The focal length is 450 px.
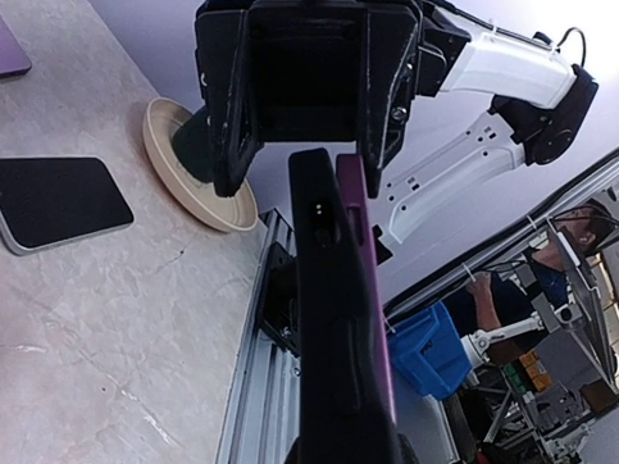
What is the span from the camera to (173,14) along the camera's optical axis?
619mm

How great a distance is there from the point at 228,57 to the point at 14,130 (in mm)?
241

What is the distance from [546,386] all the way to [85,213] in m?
4.05

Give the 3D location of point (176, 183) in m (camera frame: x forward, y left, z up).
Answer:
(0.459, 0.140, 0.050)

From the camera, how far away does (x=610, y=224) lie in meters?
0.69

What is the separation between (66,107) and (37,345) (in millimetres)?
249

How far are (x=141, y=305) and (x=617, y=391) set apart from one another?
12.796 feet

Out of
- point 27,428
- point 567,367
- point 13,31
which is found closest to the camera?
point 27,428

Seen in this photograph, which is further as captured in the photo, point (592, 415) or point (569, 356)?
point (569, 356)

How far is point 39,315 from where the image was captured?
238 mm

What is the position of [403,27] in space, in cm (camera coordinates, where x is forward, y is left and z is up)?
(16.1, -3.5, 7.9)

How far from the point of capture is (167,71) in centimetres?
65.4

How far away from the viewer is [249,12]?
0.17 meters

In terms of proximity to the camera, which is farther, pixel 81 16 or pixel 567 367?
pixel 567 367

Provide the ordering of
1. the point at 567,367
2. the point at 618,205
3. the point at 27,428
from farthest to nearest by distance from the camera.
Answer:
the point at 567,367, the point at 618,205, the point at 27,428

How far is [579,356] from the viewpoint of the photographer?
344.4 centimetres

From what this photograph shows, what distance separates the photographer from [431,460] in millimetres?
644

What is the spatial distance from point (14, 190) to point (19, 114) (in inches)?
3.81

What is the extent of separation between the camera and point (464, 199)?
2.443 feet

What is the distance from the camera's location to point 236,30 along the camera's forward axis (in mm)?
166

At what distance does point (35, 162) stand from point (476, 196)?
2.186 ft

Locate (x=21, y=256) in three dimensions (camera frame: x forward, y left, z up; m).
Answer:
(0.249, 0.184, -0.016)
